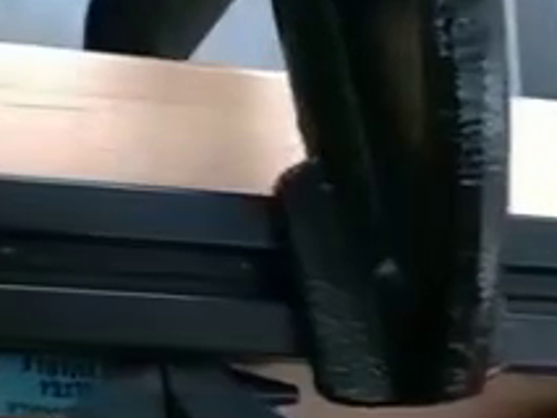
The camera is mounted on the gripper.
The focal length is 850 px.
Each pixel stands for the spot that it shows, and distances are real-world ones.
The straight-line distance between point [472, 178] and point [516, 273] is 3 cm.
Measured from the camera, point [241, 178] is 12 cm away.
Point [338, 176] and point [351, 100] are 1 cm apart.
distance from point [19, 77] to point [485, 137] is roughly 6 cm
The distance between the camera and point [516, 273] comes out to 11 cm.
